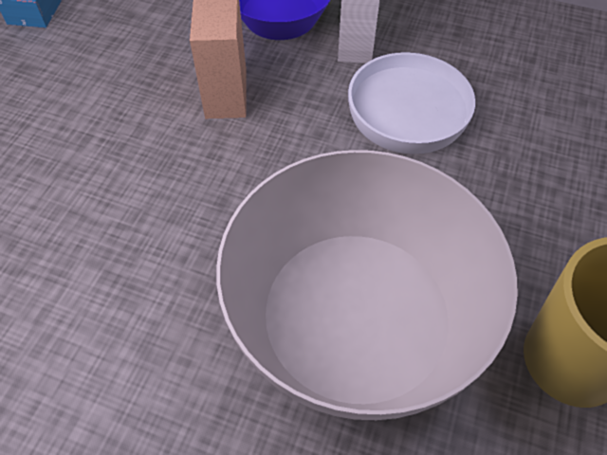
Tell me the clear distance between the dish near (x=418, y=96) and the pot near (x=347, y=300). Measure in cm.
Approx. 8 centimeters.
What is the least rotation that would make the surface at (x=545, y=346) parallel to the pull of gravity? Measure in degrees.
Approx. 5 deg.
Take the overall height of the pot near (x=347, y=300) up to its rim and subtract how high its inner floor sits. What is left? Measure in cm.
Approx. 8 centimeters.
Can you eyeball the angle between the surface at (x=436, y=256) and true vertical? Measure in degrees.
Approx. 28 deg.
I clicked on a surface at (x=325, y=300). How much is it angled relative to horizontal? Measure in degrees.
Approx. 0 deg.
